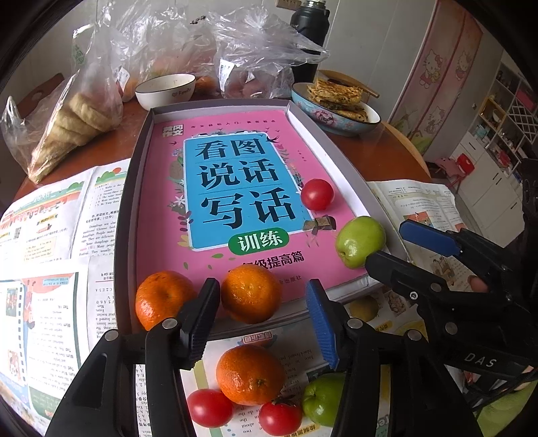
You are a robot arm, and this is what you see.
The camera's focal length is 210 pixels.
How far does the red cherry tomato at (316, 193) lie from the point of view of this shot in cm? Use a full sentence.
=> In this image, the depth of the red cherry tomato at (316, 193) is roughly 18.2 centimetres.
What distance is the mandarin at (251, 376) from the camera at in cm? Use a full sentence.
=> The mandarin at (251, 376) appears at a camera distance of 8.9 centimetres.
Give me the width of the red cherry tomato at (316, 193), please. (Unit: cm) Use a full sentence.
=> The red cherry tomato at (316, 193) has a width of 2.9 centimetres.
